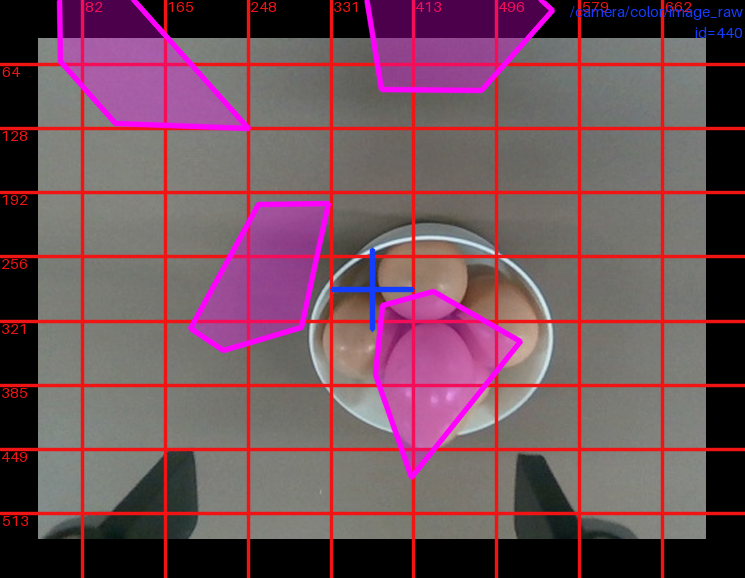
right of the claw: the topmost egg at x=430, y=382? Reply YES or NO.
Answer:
YES
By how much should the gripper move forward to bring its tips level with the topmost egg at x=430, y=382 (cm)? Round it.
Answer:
8 cm
